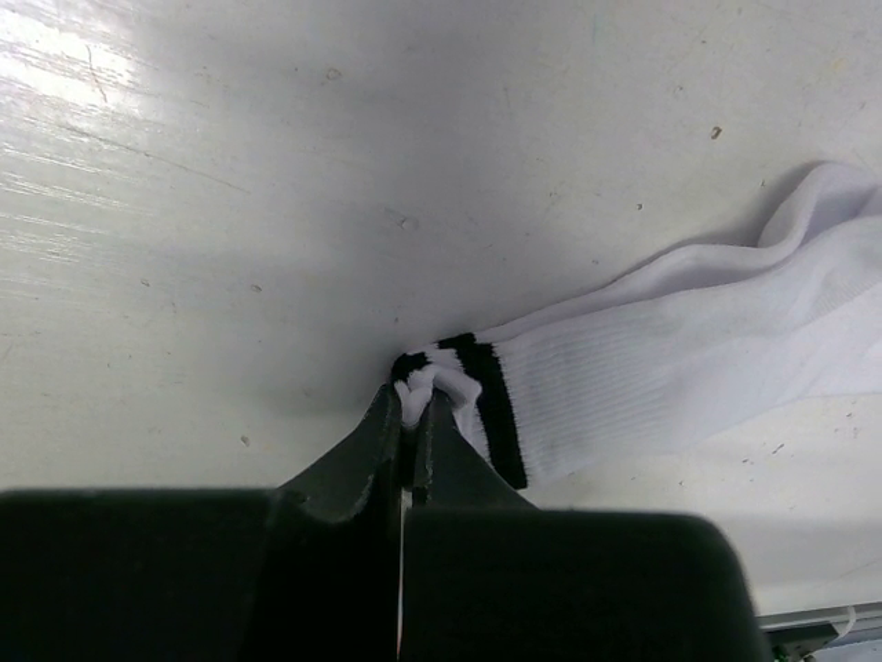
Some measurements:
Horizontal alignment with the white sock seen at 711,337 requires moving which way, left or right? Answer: Right
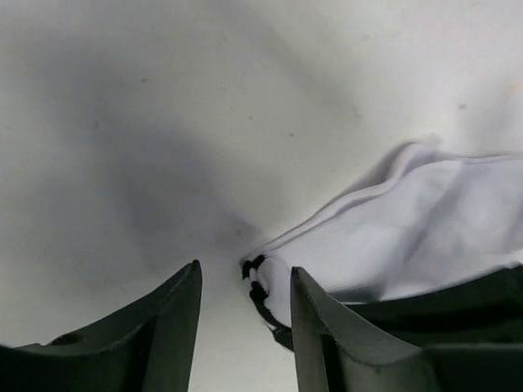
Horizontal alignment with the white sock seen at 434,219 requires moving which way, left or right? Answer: Right
